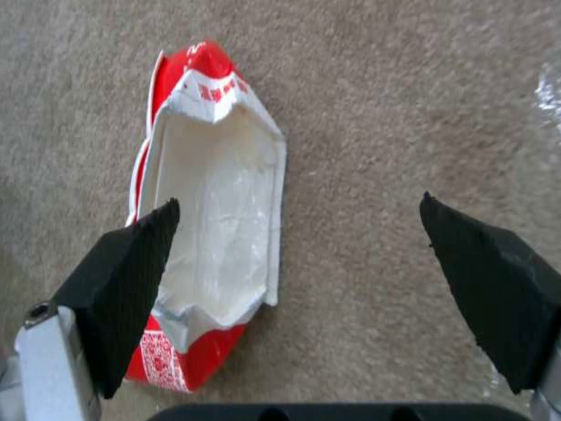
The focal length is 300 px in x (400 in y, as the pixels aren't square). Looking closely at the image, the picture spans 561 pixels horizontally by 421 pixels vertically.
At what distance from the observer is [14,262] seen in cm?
25.8

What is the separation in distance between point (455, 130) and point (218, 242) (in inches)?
5.17

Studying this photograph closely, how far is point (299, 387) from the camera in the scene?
0.159 metres

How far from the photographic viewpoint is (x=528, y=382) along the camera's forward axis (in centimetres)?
7.4

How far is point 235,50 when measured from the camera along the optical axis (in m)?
0.212

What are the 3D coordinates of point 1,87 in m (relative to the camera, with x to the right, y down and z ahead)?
(-0.297, -0.098, 0.312)

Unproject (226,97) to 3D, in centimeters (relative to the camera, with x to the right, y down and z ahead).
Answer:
(-2.8, -4.5, 15.7)

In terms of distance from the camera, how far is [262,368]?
0.169 meters

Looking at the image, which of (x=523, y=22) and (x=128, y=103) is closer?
(x=523, y=22)

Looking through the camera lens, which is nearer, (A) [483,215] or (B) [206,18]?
(A) [483,215]

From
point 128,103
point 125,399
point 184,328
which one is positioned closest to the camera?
point 184,328

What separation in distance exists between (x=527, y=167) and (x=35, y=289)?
1.130ft

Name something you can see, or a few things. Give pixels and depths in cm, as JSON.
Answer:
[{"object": "red wrapper", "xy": [211, 215], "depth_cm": 16.0}]

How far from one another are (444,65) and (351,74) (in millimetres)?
50

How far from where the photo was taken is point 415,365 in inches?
5.60

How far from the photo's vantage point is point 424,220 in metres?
0.119

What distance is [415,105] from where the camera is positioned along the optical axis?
0.535 feet

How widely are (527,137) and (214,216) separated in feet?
0.517
